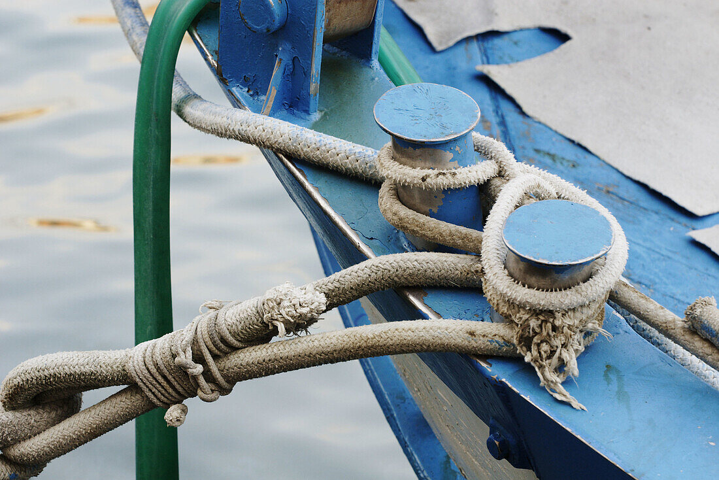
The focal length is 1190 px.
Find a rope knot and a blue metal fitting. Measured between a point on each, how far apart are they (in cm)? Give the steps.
Rope knot: pixel (291, 308), depth: about 118.3 cm
Blue metal fitting: pixel (433, 147), depth: about 117.4 cm
Gap in the image plane: about 21.2 cm
Depth gap = 118.3 - 117.4 = 0.9 cm
Distance = sqrt(gap in the image plane^2 + depth gap^2) = sqrt(21.2^2 + 0.9^2) = 21.2 cm
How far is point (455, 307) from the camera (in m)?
1.17
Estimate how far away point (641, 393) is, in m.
1.08
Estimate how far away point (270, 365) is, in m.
1.23
